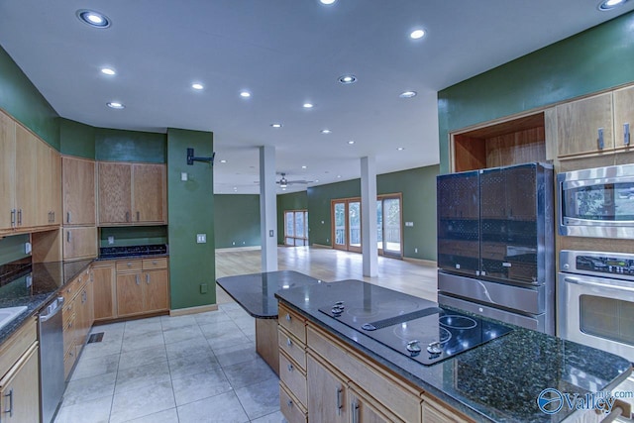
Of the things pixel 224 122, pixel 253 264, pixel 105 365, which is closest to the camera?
pixel 105 365

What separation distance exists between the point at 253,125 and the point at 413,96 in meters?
2.14

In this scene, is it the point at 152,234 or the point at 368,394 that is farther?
the point at 152,234

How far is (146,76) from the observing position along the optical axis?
2816mm

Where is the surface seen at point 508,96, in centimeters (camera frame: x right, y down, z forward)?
(159, -96, 263)

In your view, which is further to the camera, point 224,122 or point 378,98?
point 224,122

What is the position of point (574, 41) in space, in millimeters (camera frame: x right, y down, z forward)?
(1813, -1202, 2230)

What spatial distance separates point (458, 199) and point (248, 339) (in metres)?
2.79

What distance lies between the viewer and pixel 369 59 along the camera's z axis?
2586 millimetres

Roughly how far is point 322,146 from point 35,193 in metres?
4.09

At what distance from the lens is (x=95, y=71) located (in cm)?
271

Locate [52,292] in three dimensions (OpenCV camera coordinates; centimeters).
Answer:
(-193, 59, 230)

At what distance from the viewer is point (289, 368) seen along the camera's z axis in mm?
2004

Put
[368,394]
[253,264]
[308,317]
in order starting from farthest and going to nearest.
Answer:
1. [253,264]
2. [308,317]
3. [368,394]

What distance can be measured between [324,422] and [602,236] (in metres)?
2.02

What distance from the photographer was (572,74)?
224 centimetres

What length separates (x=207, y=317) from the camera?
14.9ft

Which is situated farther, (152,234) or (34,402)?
(152,234)

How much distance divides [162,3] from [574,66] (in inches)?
108

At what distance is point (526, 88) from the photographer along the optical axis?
2.51 m

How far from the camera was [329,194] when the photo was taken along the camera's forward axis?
41.8 feet

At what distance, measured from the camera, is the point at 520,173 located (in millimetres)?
2270

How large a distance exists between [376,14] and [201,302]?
439cm
